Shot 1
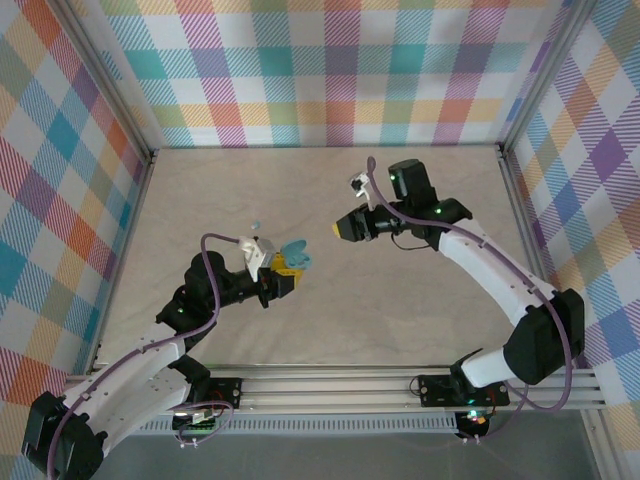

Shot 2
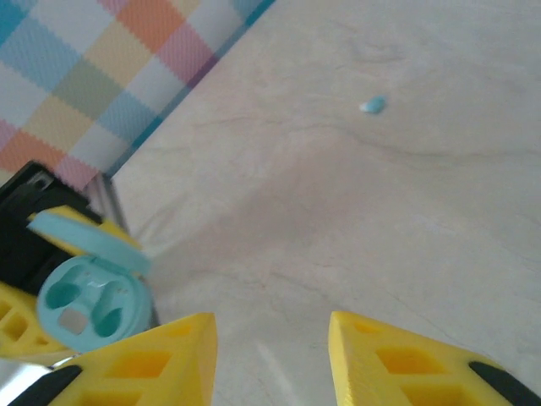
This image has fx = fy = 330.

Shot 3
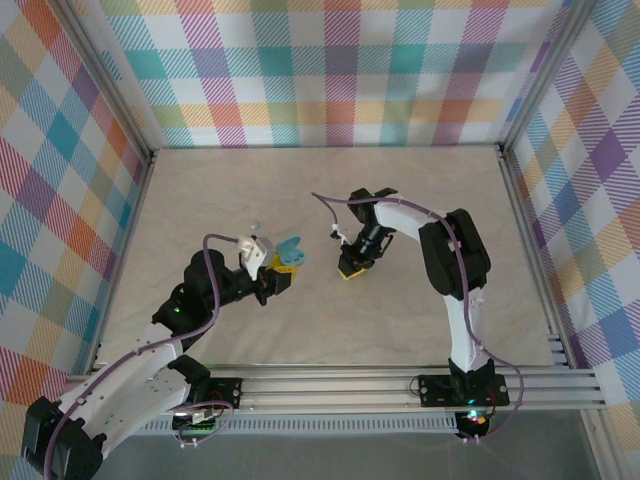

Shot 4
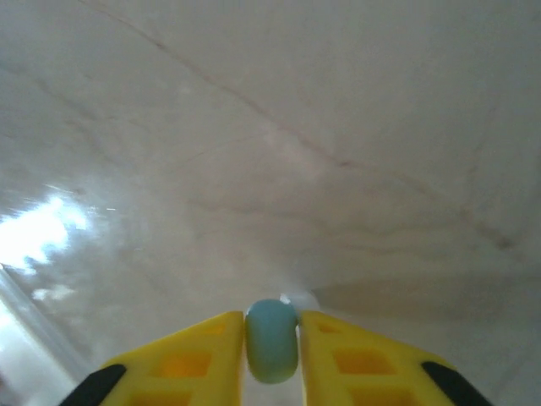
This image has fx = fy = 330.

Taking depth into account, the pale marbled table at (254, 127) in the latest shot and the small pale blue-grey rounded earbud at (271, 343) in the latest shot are 0.06 m apart.
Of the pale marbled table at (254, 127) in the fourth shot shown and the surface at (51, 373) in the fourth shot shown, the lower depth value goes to the pale marbled table at (254, 127) in the fourth shot shown.
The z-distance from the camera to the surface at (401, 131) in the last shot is 0.07 m.
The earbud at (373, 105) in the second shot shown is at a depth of 0.40 m.
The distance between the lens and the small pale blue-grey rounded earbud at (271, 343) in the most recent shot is 0.08 m.
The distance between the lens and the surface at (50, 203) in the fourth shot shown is 0.17 m.
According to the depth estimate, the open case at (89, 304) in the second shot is 0.16 m from the camera.
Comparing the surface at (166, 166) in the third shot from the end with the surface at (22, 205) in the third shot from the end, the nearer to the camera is the surface at (22, 205) in the third shot from the end.
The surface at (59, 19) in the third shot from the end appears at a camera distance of 0.53 m.
